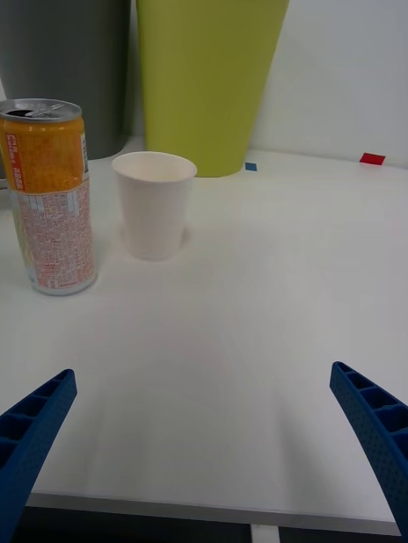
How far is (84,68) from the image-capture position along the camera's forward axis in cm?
43.9

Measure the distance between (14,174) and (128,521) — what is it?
0.204 meters

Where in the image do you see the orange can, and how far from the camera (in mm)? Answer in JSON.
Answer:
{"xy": [47, 195], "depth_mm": 220}

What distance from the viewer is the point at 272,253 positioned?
14.12 inches

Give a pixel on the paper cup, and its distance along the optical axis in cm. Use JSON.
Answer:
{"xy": [155, 205], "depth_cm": 28.1}

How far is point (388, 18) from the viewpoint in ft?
1.746

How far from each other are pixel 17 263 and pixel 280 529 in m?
0.275

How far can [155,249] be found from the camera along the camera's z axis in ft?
1.032

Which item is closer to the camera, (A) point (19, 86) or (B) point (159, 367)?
(B) point (159, 367)

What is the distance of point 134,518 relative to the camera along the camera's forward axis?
0.548 feet

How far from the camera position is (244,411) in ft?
0.684

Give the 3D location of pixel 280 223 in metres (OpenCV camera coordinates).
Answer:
(0.093, -0.058, 0.417)

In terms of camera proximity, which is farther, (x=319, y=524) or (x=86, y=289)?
(x=86, y=289)

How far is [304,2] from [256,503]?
64.6cm

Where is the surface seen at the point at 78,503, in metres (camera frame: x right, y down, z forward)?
(-0.061, 0.112, 0.164)

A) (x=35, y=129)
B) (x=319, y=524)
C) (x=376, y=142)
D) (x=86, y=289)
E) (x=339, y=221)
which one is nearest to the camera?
(x=319, y=524)

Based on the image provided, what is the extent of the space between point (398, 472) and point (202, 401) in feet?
0.446

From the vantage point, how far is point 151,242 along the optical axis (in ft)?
1.014

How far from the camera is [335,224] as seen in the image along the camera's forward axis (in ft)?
1.413
